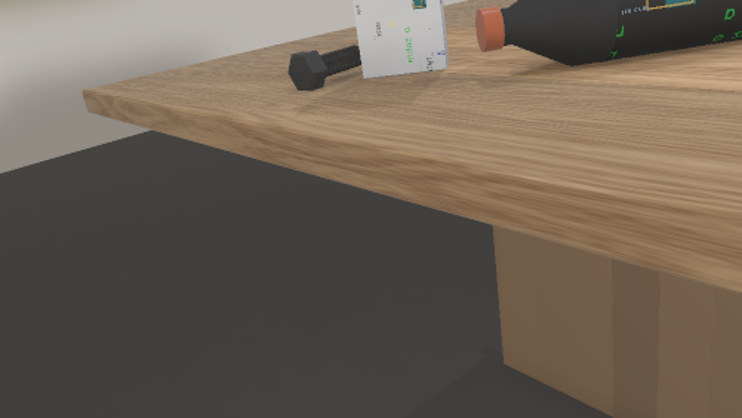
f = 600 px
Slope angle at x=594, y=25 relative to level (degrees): 83°
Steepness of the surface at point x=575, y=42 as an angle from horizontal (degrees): 67°
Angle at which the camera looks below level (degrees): 22°
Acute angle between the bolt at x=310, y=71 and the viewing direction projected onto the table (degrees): 44°
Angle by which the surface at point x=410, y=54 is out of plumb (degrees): 0°
